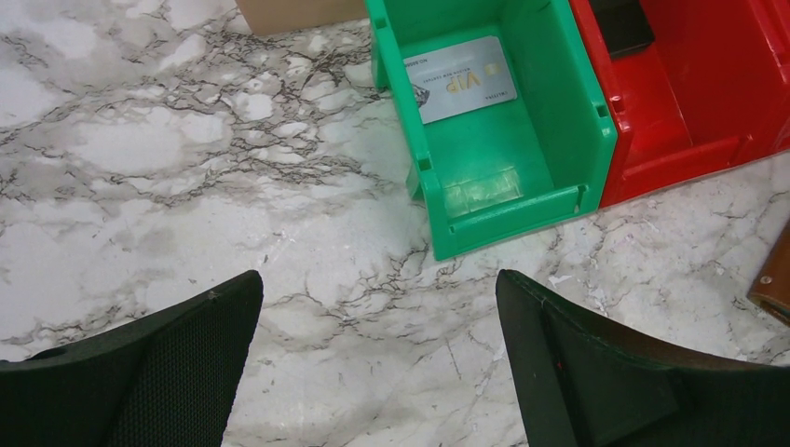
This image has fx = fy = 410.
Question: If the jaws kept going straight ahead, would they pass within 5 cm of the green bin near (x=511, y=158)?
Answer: No.

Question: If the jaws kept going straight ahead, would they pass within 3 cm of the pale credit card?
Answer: No.

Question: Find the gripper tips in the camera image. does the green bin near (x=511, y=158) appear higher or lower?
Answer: Higher.

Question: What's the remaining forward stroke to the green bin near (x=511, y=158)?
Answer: About 16.0 cm.

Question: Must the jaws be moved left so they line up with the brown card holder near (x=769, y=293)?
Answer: No.

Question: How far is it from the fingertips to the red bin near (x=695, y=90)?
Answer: About 30.7 cm.

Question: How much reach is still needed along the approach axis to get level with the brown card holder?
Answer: About 6.8 cm.

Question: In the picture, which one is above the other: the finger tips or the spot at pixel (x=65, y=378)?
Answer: The finger tips.

